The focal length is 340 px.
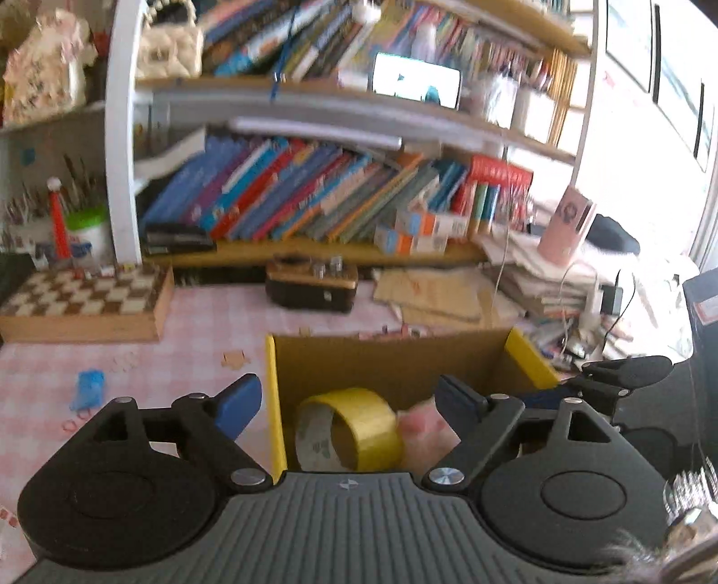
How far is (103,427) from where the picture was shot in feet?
0.216

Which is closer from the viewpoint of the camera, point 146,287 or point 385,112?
point 146,287

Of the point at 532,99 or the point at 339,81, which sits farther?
the point at 532,99

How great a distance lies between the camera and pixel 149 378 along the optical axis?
322 millimetres

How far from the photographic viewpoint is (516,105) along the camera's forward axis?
1.792 feet

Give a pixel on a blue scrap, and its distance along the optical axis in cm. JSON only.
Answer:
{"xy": [91, 389], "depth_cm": 26.3}

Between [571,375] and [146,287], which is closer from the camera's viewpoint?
[146,287]

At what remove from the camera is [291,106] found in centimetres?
55.1

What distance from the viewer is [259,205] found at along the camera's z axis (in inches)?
22.36

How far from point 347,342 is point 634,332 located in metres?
0.670

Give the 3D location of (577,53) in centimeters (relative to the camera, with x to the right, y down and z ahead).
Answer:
(54.6, -59.0, 54.0)

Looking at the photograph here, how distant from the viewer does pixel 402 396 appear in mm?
316

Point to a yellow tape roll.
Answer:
(350,428)

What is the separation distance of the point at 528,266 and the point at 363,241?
0.327 m

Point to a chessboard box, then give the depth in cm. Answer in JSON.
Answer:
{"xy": [89, 301], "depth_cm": 34.4}

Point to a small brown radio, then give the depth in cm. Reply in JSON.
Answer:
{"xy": [314, 283], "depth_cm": 47.4}

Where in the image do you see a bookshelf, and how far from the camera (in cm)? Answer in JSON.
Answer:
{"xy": [314, 202], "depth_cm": 60.5}

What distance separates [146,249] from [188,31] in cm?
35.7

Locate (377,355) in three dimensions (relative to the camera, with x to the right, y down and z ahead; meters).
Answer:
(0.016, 0.053, 0.279)

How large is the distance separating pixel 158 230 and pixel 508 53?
0.795 meters

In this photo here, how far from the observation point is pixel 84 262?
1.497 ft

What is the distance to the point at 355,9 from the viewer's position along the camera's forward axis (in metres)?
0.363
